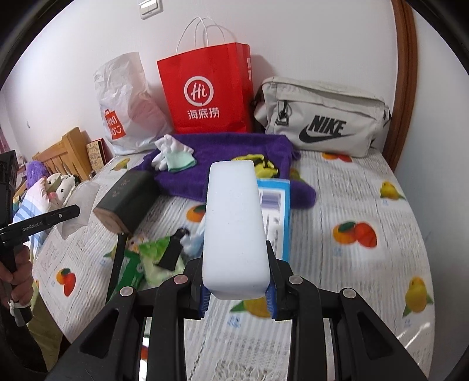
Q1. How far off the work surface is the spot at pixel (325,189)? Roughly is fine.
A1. 0.00 metres

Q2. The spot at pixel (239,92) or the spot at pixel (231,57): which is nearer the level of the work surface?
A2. The spot at pixel (239,92)

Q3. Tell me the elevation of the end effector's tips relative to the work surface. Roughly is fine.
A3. 0.11 metres

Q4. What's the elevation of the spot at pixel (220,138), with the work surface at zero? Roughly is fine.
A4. 0.03 metres

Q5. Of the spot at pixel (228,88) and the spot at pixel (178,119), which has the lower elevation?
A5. The spot at pixel (178,119)

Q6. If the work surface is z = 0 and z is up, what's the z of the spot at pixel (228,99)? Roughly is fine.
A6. 0.13 metres

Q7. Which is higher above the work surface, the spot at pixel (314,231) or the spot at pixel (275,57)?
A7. The spot at pixel (275,57)

